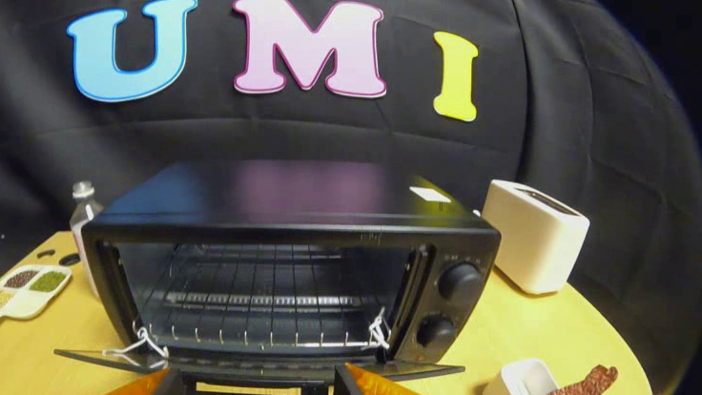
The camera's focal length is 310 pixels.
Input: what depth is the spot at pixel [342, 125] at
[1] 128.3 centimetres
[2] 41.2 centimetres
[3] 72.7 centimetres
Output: [3] 72.7 centimetres
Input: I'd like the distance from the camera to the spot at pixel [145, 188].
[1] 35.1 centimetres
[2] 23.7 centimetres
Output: [2] 23.7 centimetres
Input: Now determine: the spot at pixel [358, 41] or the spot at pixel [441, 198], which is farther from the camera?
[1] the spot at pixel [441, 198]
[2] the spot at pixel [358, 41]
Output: [2] the spot at pixel [358, 41]
